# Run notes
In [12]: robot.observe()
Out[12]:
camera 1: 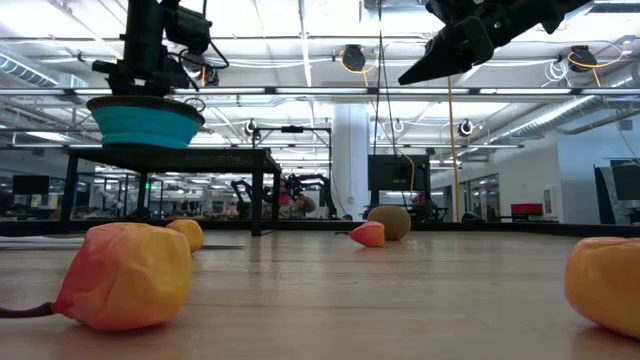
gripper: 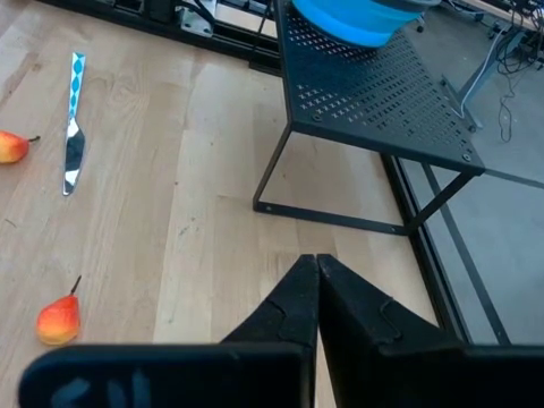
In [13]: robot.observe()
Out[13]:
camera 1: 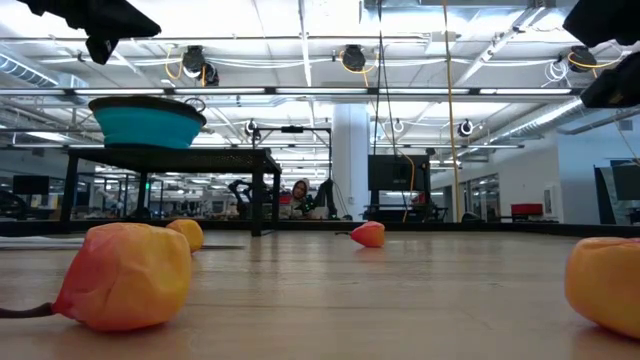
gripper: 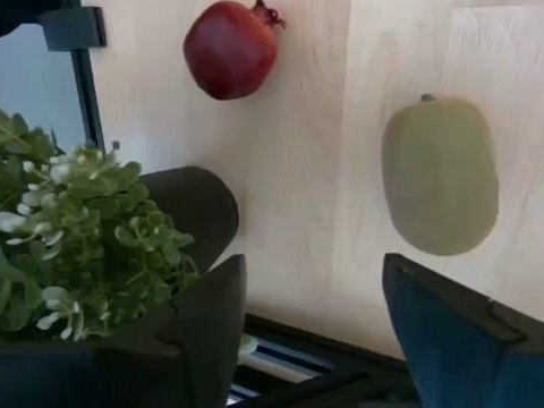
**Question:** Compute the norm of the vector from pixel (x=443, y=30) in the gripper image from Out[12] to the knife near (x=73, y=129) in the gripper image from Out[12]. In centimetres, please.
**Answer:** ~448.5 cm

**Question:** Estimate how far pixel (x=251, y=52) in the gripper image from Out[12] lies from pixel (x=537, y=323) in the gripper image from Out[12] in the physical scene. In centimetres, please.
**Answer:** ~187.1 cm

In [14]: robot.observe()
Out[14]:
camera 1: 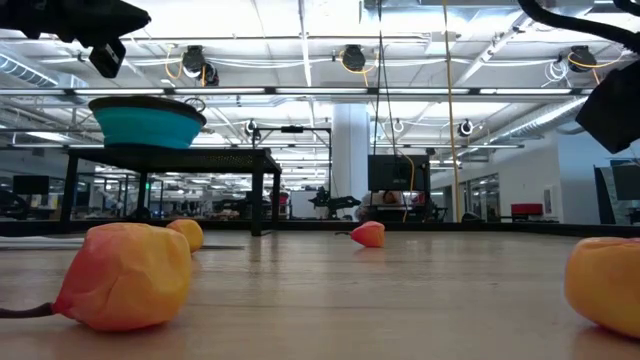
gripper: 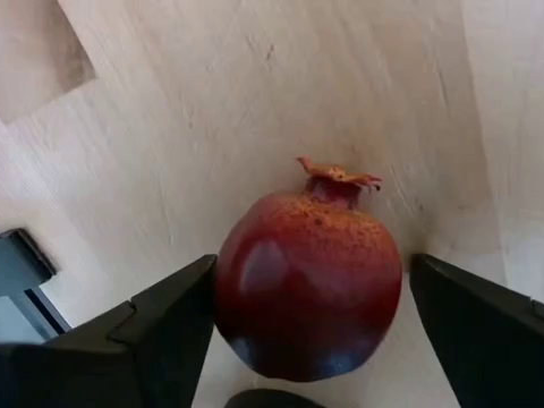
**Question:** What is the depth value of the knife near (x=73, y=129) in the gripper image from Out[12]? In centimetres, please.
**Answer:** ~40.0 cm

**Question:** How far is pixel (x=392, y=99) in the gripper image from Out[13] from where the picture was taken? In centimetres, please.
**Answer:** ~18.6 cm

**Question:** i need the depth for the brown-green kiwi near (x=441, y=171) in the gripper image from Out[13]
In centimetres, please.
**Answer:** ~14.8 cm

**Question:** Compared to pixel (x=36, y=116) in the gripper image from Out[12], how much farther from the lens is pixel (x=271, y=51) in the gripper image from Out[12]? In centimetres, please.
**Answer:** ~22.4 cm

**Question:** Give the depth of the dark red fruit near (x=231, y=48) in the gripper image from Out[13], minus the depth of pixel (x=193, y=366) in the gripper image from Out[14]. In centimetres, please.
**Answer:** 9.0 cm

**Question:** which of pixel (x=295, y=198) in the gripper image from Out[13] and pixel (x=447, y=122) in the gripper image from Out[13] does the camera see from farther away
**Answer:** pixel (x=295, y=198) in the gripper image from Out[13]

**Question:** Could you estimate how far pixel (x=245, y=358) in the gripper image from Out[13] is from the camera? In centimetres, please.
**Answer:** ~28.5 cm

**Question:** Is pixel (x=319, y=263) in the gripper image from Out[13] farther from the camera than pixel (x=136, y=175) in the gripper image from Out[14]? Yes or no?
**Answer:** yes

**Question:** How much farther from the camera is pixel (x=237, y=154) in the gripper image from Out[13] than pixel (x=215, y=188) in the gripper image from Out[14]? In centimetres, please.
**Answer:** 12.4 cm

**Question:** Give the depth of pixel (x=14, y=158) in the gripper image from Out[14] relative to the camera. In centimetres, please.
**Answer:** ~14.0 cm

